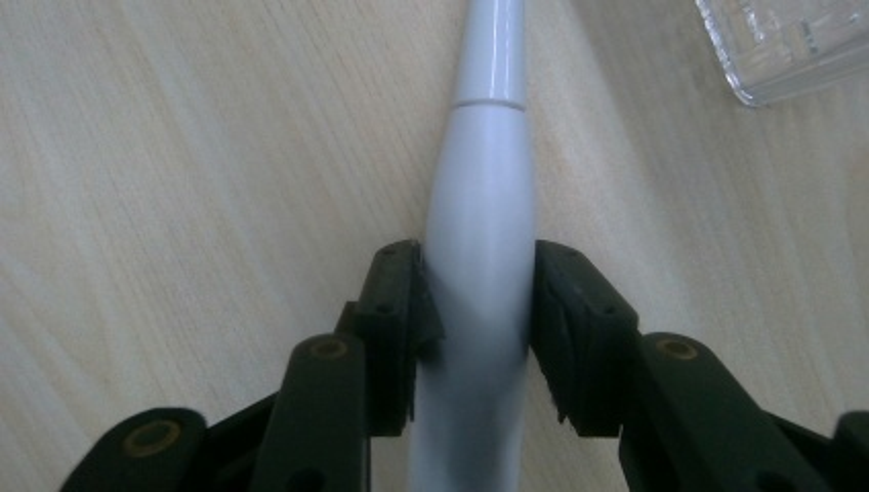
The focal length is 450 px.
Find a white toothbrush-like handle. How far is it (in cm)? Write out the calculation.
Pixel: (482, 206)
Edge pixels: (424, 243), (533, 250)
Apparent size = sqrt((533 - 424)^2 + (250 - 243)^2) = 109 px
True size: about 2.1 cm
Distance from the camera = focal length * true size / apparent size = 450 * 2.1 / 109 = 8.7 cm
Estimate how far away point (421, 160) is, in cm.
10.8
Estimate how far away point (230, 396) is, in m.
0.11
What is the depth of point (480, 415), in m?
0.09
